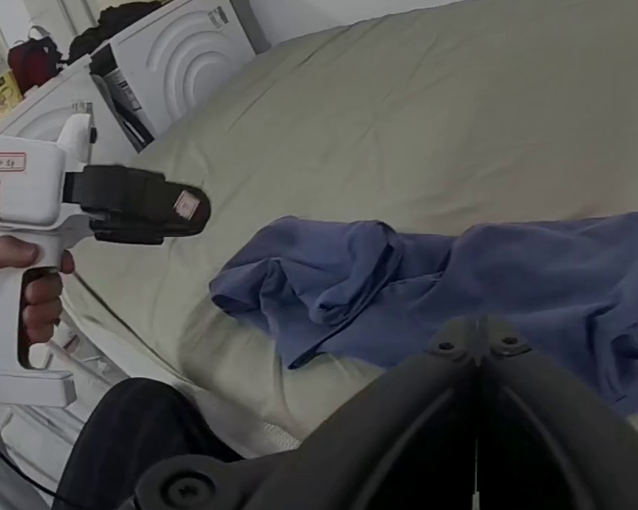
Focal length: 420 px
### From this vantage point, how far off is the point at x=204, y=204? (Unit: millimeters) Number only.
352

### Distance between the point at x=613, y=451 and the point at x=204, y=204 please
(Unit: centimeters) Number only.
33.9

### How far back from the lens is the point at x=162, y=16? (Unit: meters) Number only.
1.270

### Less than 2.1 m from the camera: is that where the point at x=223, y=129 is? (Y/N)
Y

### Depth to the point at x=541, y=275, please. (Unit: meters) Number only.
0.255

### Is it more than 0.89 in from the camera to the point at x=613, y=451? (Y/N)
Y

